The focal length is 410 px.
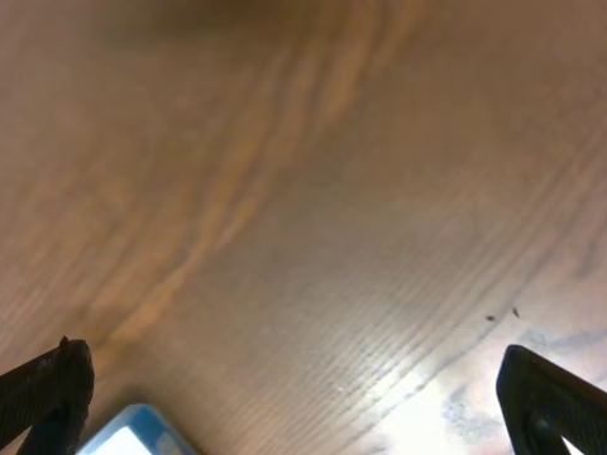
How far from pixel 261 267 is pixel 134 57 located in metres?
0.164

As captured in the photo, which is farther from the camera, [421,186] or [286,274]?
[286,274]

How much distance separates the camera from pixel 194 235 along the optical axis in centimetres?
28.3

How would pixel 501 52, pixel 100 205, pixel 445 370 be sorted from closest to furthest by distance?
pixel 501 52 → pixel 445 370 → pixel 100 205

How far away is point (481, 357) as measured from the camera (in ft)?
0.866

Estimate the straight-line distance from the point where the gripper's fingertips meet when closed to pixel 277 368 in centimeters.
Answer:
20.5

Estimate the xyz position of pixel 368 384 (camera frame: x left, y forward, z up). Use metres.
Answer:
(-0.044, 0.279, -0.107)

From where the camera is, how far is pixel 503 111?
24.0 cm

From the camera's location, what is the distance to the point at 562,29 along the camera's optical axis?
0.750 ft

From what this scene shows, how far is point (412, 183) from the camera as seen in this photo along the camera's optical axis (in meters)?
0.254

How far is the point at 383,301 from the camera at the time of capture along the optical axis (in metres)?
0.268

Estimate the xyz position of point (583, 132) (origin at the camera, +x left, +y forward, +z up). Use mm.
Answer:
(-159, 235, 54)

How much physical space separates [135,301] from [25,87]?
0.172 metres

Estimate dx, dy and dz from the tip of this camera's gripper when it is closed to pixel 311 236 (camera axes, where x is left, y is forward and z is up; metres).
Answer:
(-0.007, 0.175, 0.028)

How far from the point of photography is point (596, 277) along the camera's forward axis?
0.806 feet

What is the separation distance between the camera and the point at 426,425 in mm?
277

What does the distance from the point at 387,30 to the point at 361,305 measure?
0.171 metres

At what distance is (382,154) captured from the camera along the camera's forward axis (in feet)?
0.835

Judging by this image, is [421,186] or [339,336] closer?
[421,186]

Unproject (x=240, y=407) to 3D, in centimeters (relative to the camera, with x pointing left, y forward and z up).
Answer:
(4.6, 29.8, -13.2)

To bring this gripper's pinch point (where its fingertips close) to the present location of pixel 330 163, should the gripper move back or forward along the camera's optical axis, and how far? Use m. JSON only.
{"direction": "forward", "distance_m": 0.165}

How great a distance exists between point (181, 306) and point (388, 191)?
16.6 centimetres

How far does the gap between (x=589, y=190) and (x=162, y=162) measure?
26.6 centimetres

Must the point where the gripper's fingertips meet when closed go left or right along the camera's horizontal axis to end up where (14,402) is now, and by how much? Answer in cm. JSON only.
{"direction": "left", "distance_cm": 4.7}

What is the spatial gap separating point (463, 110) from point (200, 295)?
0.687 ft

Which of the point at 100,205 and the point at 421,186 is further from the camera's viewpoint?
the point at 100,205

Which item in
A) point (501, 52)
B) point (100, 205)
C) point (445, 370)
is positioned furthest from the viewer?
point (100, 205)
